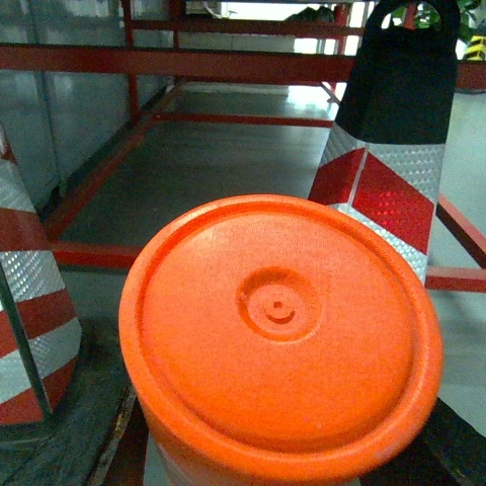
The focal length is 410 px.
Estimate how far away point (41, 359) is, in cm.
57.2
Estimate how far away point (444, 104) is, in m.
0.438
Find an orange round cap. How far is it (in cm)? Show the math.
Position in the image: (280, 339)
Edges: (122, 338), (439, 338)
Size in the image = 439 - 122 = 317 px
True size ≈ 4.9 cm
Distance = focal length × true size / size in the image = 410 × 4.9 / 317 = 6.3 cm
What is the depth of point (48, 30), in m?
1.236
